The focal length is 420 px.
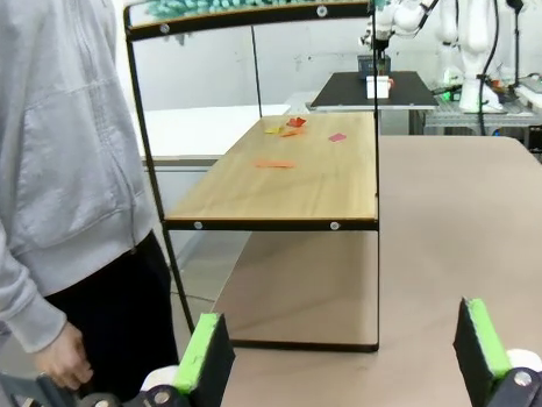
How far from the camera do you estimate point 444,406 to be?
332mm

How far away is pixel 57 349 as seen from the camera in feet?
1.607

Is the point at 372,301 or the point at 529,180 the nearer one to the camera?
the point at 372,301

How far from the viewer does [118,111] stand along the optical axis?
2.057 ft

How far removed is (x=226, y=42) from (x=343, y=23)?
98.8cm

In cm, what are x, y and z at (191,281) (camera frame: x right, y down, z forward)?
(-41.4, 40.0, 211.2)

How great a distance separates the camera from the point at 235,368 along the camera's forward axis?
0.421m

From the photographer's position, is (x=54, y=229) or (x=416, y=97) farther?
(x=416, y=97)

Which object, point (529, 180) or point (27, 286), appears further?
point (529, 180)

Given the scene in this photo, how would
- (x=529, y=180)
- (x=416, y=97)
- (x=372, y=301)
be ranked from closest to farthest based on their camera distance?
(x=372, y=301)
(x=529, y=180)
(x=416, y=97)

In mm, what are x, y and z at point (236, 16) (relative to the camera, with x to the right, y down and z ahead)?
(-29, -144, 303)

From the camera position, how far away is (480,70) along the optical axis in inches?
70.22

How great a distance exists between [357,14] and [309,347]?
330mm

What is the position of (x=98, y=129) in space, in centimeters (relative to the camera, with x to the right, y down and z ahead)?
(-25.9, -10.9, 58.8)

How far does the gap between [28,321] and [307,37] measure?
333.2 centimetres

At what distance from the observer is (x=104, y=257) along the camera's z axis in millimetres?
596

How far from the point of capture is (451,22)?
2146 mm

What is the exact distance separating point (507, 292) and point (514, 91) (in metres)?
2.006

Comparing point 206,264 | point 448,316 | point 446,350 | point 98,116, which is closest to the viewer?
point 446,350

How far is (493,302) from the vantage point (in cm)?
44.8

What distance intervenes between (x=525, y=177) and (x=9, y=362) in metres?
1.452

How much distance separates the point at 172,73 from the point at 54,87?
1.931 meters

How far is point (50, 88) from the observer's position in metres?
0.492
